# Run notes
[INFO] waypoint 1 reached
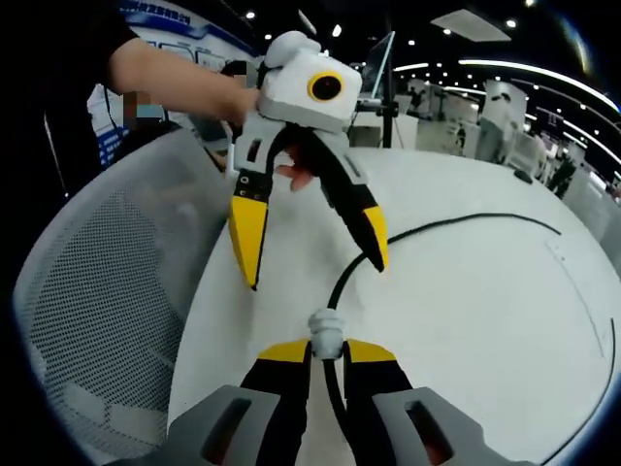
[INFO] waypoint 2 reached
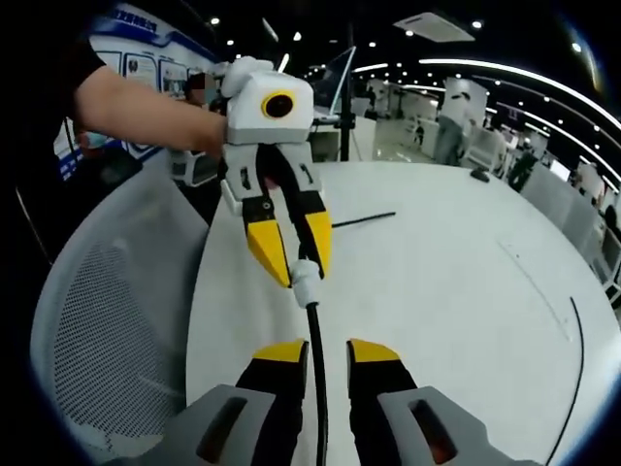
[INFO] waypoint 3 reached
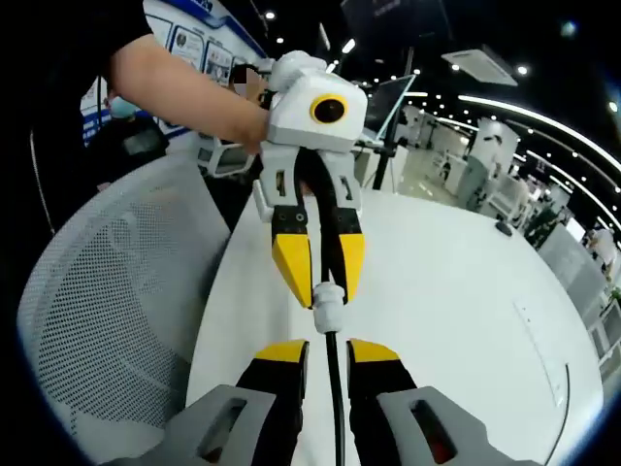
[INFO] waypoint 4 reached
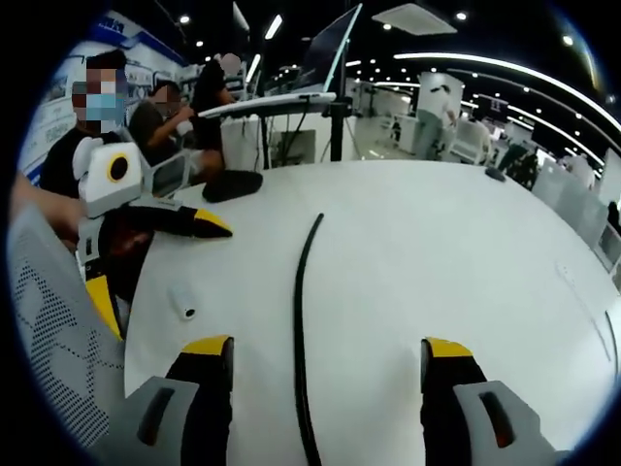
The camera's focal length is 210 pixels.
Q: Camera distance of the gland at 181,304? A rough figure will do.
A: 137 millimetres
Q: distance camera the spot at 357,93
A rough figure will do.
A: 4387 millimetres
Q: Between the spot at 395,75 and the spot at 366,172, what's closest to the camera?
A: the spot at 366,172
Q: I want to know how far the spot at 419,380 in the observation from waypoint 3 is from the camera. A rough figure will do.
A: 175 millimetres
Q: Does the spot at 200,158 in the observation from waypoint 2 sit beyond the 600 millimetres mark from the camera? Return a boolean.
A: true
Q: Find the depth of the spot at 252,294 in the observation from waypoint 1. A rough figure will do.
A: 186 millimetres
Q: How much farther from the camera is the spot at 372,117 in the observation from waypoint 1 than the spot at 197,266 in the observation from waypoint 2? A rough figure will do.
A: 1289 millimetres
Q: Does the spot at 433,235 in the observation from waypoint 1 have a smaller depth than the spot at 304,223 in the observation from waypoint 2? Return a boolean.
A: false
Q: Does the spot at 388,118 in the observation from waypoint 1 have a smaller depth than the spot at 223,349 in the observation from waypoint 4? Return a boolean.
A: false
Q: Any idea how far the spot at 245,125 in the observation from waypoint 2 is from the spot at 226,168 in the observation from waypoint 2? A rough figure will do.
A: 39 millimetres
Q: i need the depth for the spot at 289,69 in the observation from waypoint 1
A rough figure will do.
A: 106 millimetres
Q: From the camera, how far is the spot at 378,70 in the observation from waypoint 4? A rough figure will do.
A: 3847 millimetres
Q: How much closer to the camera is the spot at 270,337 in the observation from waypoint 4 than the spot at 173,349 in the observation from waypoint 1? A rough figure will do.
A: 28 millimetres
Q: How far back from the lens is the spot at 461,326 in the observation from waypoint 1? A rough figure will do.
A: 142 millimetres
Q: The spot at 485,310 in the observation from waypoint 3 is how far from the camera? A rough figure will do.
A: 268 millimetres
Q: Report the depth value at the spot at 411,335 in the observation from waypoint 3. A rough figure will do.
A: 226 millimetres
